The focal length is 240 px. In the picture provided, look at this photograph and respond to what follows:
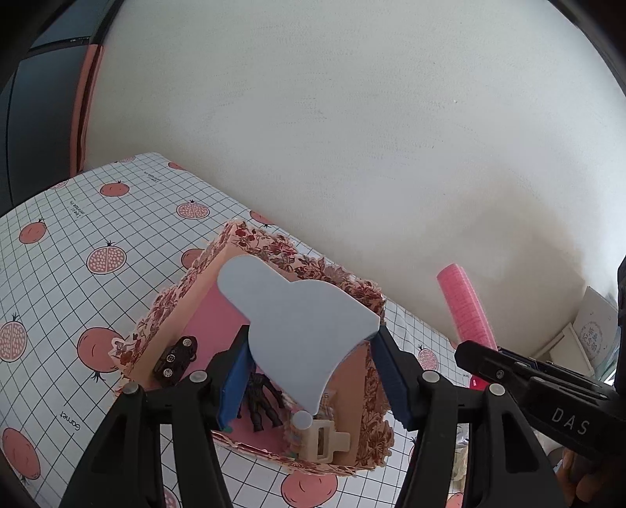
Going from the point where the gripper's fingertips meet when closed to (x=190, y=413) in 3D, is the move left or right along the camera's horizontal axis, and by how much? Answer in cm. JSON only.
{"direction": "left", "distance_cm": 3.7}

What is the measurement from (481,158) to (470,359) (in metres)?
0.463

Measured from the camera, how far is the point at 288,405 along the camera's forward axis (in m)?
0.246

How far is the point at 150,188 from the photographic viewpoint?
1.397ft

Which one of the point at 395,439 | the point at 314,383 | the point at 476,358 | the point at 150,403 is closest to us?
the point at 150,403

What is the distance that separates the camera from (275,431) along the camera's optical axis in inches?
9.03

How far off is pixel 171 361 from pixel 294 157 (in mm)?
475

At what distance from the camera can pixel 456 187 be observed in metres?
0.424

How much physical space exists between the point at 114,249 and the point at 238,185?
0.372 meters

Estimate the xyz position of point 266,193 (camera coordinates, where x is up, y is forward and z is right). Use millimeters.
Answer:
(187, 573, -113)

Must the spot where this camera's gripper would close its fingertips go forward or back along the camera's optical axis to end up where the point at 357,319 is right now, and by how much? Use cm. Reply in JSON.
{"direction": "back", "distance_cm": 2.4}

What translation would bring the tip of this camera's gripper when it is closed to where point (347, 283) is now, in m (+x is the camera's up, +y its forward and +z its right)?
(0.014, 0.193, 0.048)

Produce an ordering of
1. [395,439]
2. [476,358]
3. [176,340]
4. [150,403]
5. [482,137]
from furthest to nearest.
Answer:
[482,137], [395,439], [176,340], [476,358], [150,403]

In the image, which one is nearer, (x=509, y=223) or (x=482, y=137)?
(x=482, y=137)

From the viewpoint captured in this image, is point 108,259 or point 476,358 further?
point 108,259

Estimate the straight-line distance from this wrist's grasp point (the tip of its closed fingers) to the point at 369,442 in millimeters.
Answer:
149

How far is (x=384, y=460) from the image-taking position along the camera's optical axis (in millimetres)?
148

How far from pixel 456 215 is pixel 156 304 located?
1.798 ft

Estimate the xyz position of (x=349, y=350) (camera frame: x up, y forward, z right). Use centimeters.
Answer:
(-3.6, 9.9, 1.6)

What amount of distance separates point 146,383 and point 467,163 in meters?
0.639

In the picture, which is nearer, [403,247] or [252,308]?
[252,308]

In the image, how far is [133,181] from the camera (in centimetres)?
41.3

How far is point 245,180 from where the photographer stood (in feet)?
1.879

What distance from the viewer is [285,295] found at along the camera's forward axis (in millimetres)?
114

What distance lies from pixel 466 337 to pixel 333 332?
99 millimetres

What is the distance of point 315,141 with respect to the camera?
1.563ft

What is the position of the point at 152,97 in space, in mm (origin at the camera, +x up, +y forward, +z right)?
(574, 514, -533)
